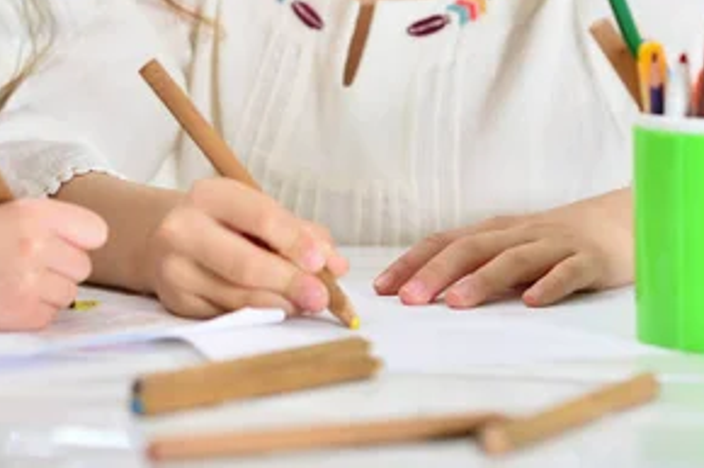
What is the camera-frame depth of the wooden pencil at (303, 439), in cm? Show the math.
Opposite edges: (145, 448), (501, 421)
Physical size across the line of sight ≈ 14.4 cm
Apparent size = √((501 − 145)² + (448 − 421)²) = 357 px
Focal length ≈ 3690 px
Distance from the camera = focal length × physical size ÷ apparent size = 3690 × 14.4 ÷ 357 = 148.8 cm
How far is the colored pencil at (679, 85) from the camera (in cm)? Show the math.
Opposite edges: (681, 52), (677, 118)
Physical size across the line of sight ≈ 3.0 cm
Apparent size = √((681 − 677)² + (118 − 52)²) = 66 px
Distance from the camera = focal length × physical size ÷ apparent size = 3690 × 3.0 ÷ 66 = 167.7 cm
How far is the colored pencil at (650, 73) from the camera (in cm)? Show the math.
Opposite edges: (652, 41), (652, 114)
Physical size across the line of sight ≈ 3.4 cm
Apparent size = 114 − 41 = 73 px
Distance from the camera = focal length × physical size ÷ apparent size = 3690 × 3.4 ÷ 73 = 171.9 cm
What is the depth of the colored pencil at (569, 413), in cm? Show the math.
Opposite edges: (481, 445), (660, 385)
Physical size across the line of sight ≈ 7.8 cm
Apparent size = √((660 − 481)² + (445 − 385)²) = 189 px
Distance from the camera = focal length × physical size ÷ apparent size = 3690 × 7.8 ÷ 189 = 152.3 cm
